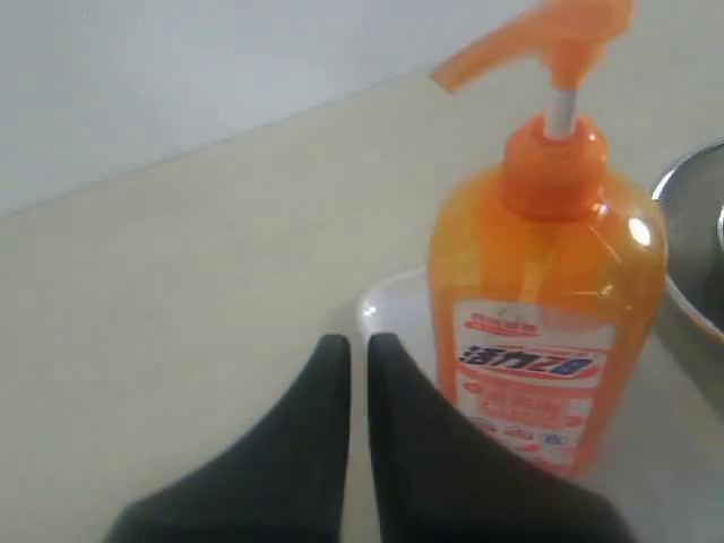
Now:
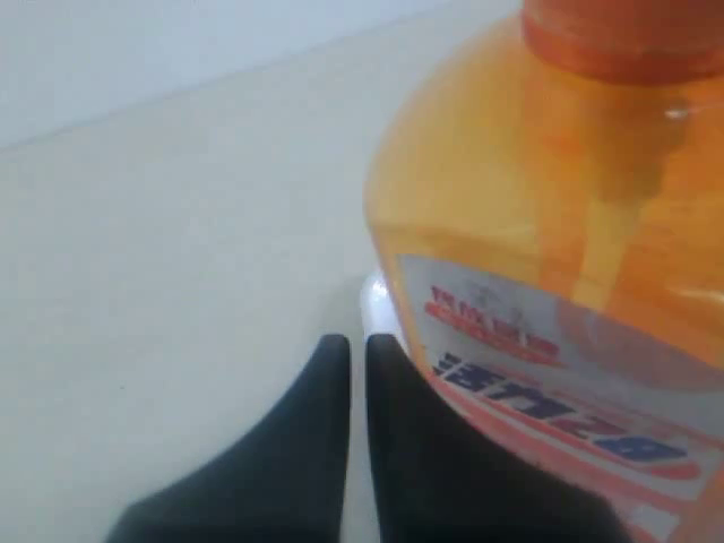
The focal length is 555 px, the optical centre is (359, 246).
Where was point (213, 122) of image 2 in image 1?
[212, 179]
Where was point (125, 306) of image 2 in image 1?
[171, 333]
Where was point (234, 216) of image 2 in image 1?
[247, 257]
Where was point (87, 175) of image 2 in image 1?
[109, 229]
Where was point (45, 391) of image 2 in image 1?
[120, 404]
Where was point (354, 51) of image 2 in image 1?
[322, 115]
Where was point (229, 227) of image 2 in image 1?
[244, 266]
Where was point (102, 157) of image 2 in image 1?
[119, 213]
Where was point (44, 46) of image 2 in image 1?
[66, 124]
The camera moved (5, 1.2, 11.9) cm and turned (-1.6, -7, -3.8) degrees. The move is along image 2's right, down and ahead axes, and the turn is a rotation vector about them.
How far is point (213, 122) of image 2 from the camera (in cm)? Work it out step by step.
Same point in image 1: (212, 179)
Lens distortion: small
With the camera's turn undone = (212, 179) rotated by (1.6, 7, 3.8) degrees = (287, 158)
Shift in x = 287 − 213 = 74 px
Pixels from centre = 287 − 359 = -72 px
Depth = (focal length × move right − pixels from centre × move ahead) / shift = (555 × 5 − (-72) × 11.9) / 74 = (2775 − (-856.8)) / 74 = 3631.8 / 74 = 49.1 cm
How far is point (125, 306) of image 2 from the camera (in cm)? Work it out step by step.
Same point in image 1: (171, 333)
Lens distortion: small
With the camera's turn undone = (171, 333) rotated by (1.6, 7, 3.8) degrees = (240, 305)
Shift in x = 240 − 125 = 115 px
Pixels from centre = 240 − 359 = -119 px
Depth = (focal length × move right − pixels from centre × move ahead) / shift = (555 × 5 − (-119) × 11.9) / 115 = (2775 − (-1416.1)) / 115 = 4191.1 / 115 = 36.4 cm
